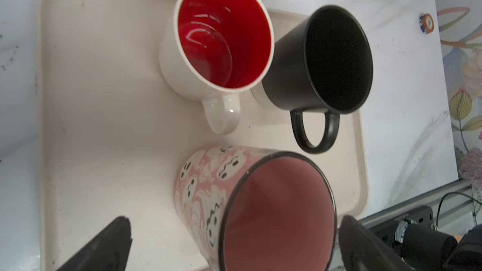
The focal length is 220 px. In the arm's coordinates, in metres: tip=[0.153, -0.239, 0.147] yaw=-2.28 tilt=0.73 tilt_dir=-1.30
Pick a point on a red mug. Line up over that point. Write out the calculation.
Red mug: at (223, 33)
Going straight down, the gripper lands at: (208, 210)
Offset right in the picture ≈ 0.047 m
Offset up in the picture ≈ 0.139 m
Picture right, in the arm's axes = (cos(yaw), sin(yaw)) = (cos(-2.28), sin(-2.28)) = (-0.651, -0.759)
Picture up, in the arm's axes = (-sin(yaw), cos(yaw)) = (0.759, -0.651)
Move = offset right × picture right + offset up × picture up = 0.047 × (-0.651, -0.759) + 0.139 × (0.759, -0.651) = (0.075, -0.126) m
Goal = tip + move = (0.153, -0.239) + (0.075, -0.126) = (0.228, -0.365) m
Distance to move = √(0.075² + (-0.126)²) = 0.147 m
Lined up already (within 0.02 m)? 0.147 ≥ 0.02, so no
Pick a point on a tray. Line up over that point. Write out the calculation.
Tray: at (95, 118)
Going straight down, the gripper lands at: (208, 210)
Offset right in the picture ≈ -0.065 m
Offset up in the picture ≈ 0.053 m
Picture right, in the arm's axes = (cos(yaw), sin(yaw)) = (cos(-2.28), sin(-2.28)) = (-0.651, -0.759)
Picture up, in the arm's axes = (-sin(yaw), cos(yaw)) = (0.759, -0.651)
Move = offset right × picture right + offset up × picture up = -0.065 × (-0.651, -0.759) + 0.053 × (0.759, -0.651) = (0.083, 0.015) m
Goal = tip + move = (0.153, -0.239) + (0.083, 0.015) = (0.236, -0.224) m
Distance to move = √(0.083² + 0.015²) = 0.084 m
Lined up already (within 0.02 m)? 0.084 ≥ 0.02, so no
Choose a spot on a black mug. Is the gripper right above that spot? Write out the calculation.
Black mug: at (338, 57)
Going straight down, the gripper lands at: (208, 210)
Offset right in the picture ≈ 0.153 m
Offset up in the picture ≈ 0.113 m
Picture right, in the arm's axes = (cos(yaw), sin(yaw)) = (cos(-2.28), sin(-2.28)) = (-0.651, -0.759)
Picture up, in the arm's axes = (-sin(yaw), cos(yaw)) = (0.759, -0.651)
Move = offset right × picture right + offset up × picture up = 0.153 × (-0.651, -0.759) + 0.113 × (0.759, -0.651) = (-0.014, -0.190) m
Goal = tip + move = (0.153, -0.239) + (-0.014, -0.190) = (0.139, -0.429) m
Distance to move = √((-0.014)² + (-0.190)²) = 0.191 m
Lined up (within 0.02 m)? 0.191 ≥ 0.02, so no
